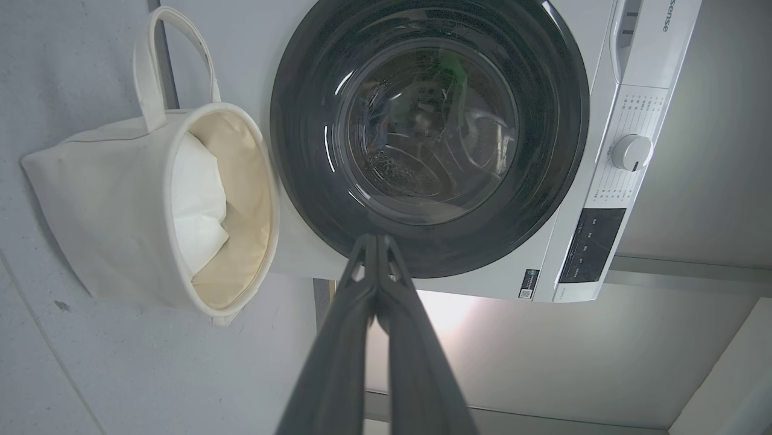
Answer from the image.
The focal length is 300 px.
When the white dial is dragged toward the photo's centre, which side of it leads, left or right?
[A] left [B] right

A

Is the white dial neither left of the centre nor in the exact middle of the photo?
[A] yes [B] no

A

